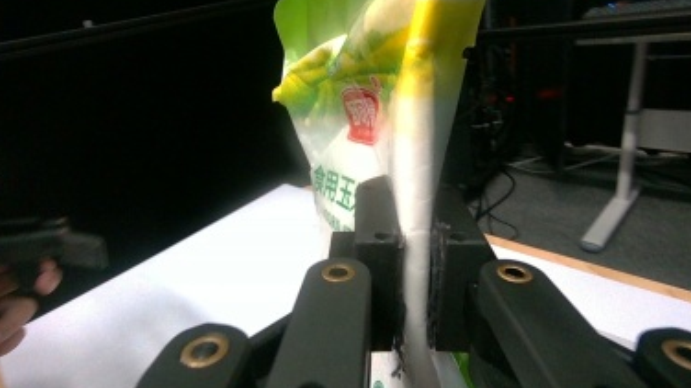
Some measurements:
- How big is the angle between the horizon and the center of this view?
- approximately 25°
